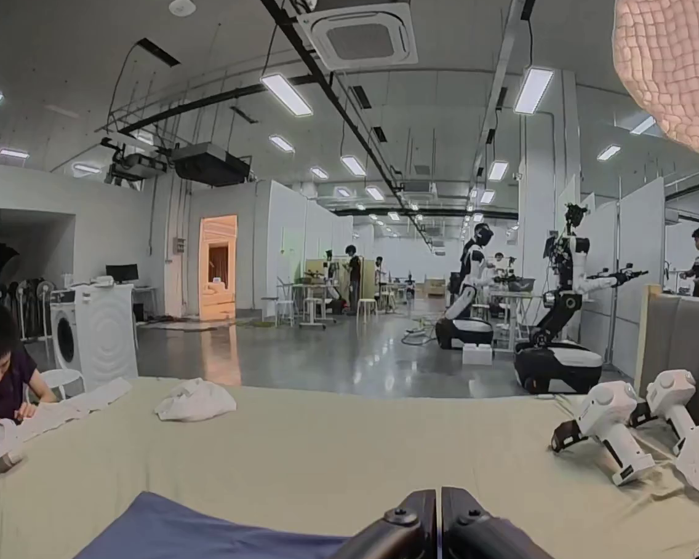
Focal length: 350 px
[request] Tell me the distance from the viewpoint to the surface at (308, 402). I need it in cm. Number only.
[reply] 101.8
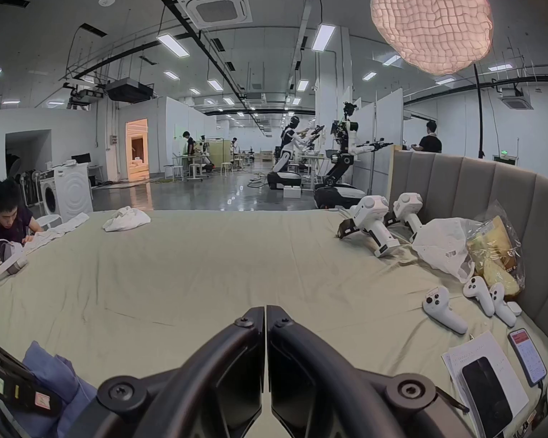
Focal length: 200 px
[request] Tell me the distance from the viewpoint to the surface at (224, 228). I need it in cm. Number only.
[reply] 81.9
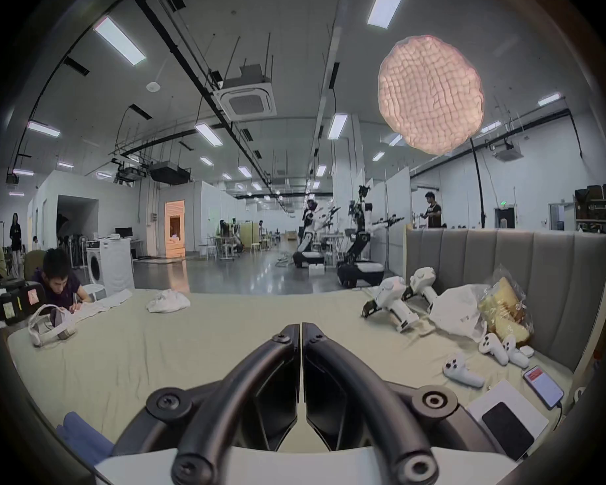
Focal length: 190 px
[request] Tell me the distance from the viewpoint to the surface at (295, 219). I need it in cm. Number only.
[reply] 726.1
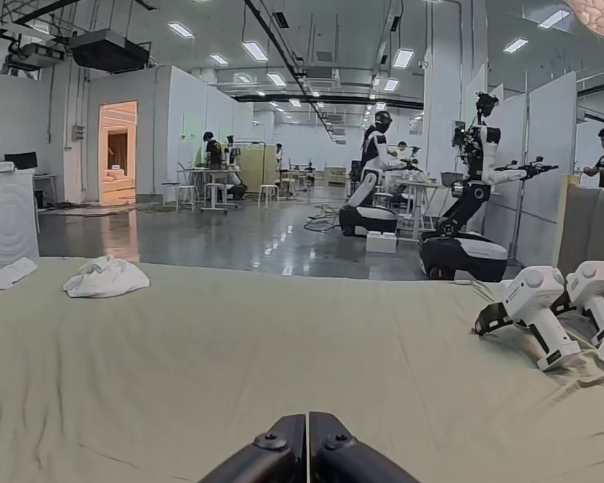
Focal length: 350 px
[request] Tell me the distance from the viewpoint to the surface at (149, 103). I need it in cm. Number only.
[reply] 652.6
